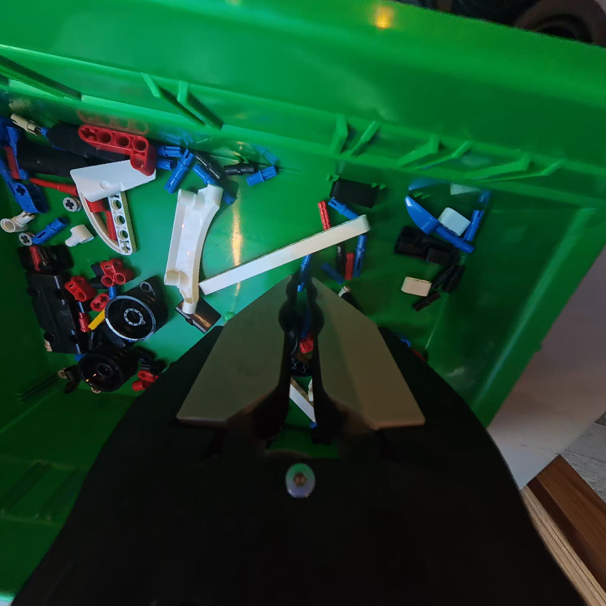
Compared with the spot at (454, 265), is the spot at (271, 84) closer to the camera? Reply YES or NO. YES
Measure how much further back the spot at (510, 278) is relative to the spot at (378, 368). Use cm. approx. 3.7 cm
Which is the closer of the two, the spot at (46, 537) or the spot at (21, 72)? the spot at (21, 72)
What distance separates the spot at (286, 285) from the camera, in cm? approx. 12.0 cm
